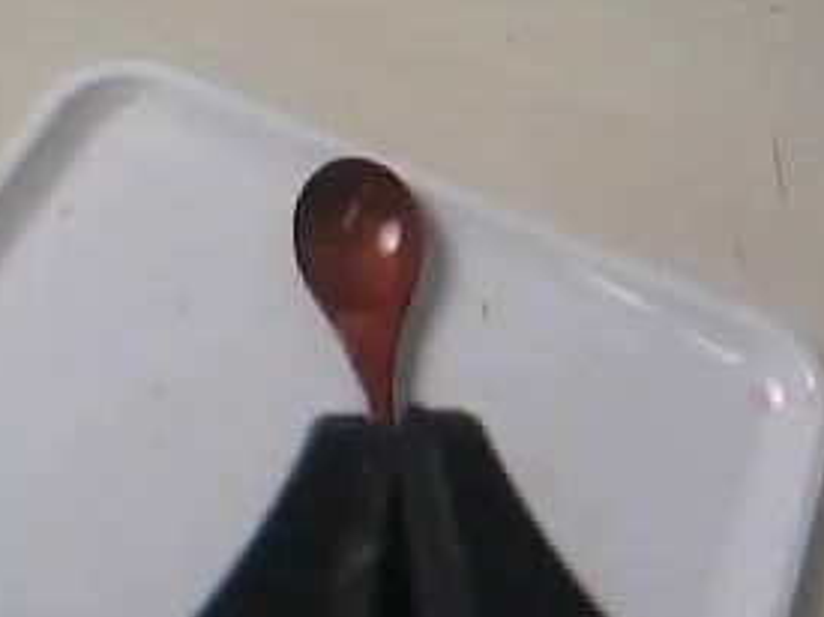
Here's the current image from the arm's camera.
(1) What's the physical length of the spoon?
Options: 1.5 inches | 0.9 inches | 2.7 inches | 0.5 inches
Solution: 2.7 inches
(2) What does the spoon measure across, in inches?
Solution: 1.2 inches
